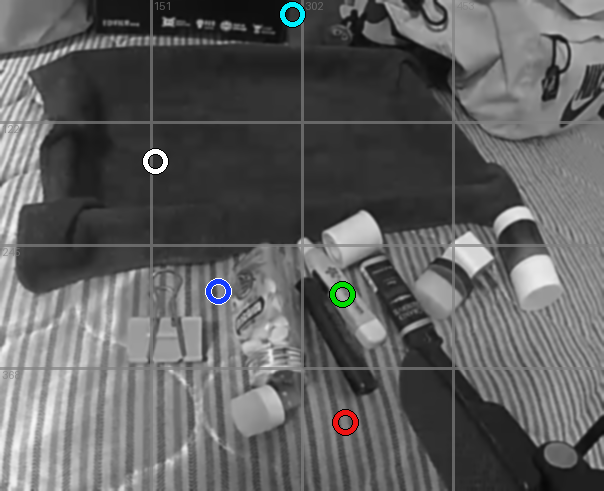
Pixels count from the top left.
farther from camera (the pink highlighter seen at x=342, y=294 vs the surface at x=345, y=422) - The pink highlighter seen at x=342, y=294
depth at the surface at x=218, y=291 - 310 millimeters
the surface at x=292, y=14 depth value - 511 millimeters
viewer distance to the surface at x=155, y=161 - 365 millimeters
